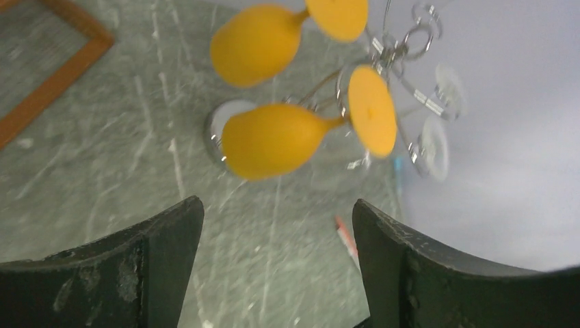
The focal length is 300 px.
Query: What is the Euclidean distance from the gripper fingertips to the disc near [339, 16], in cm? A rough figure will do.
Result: 17
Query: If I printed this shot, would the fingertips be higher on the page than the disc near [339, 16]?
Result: no
